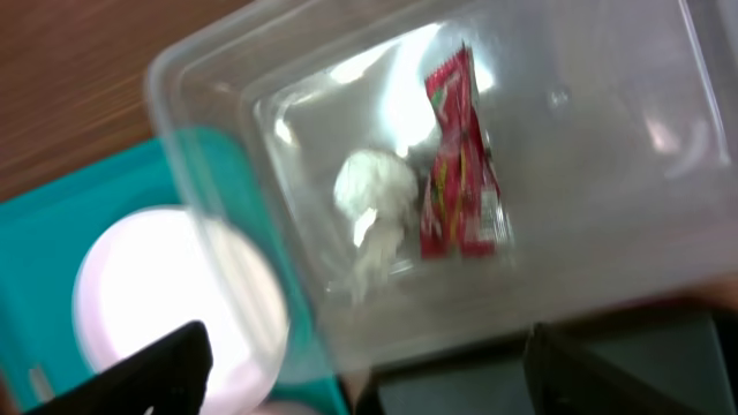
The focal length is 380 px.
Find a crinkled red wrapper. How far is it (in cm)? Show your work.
Location: (462, 188)
Opposite edges: (458, 248), (466, 48)
Size in pixels = √((466 − 458)² + (248 − 48)²) = 200 px
True size ≈ 13.0 cm
Distance = focal length × true size / size in pixels = 380 × 13.0 / 200 = 24.7 cm
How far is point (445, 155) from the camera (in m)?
0.232
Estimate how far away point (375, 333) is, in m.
0.300
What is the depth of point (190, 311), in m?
0.311
